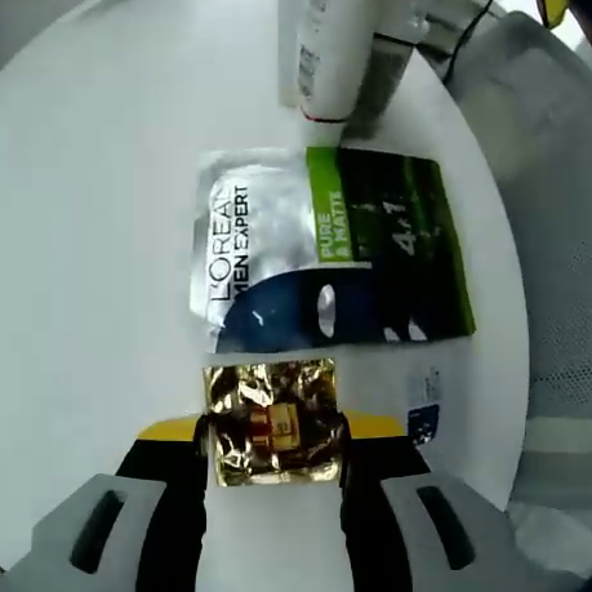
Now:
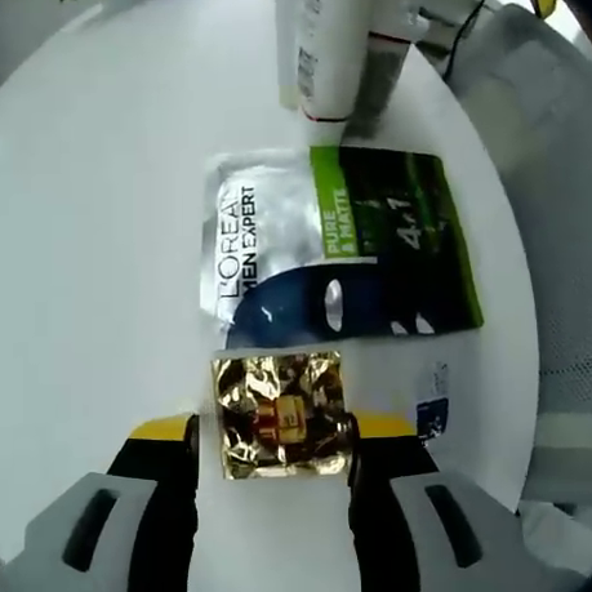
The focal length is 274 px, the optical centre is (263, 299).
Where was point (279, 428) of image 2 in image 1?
[272, 436]
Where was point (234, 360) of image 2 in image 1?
[226, 368]
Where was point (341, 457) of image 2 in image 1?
[334, 463]
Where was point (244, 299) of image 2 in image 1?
[235, 303]
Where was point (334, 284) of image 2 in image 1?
[327, 289]
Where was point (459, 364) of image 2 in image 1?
[451, 371]
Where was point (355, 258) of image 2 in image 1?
[349, 263]
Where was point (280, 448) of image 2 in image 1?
[273, 455]
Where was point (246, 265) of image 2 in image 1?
[238, 267]
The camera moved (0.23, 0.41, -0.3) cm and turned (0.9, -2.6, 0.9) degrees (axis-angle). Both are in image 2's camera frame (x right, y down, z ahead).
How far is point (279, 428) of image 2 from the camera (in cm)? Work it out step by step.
Match in image 1: (272, 436)
Lens distortion: too large to triangulate
Depth by eye ~ 12.2 cm
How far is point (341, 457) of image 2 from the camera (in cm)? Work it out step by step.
Match in image 1: (334, 463)
Lens distortion: too large to triangulate
Depth by eye ~ 11.7 cm
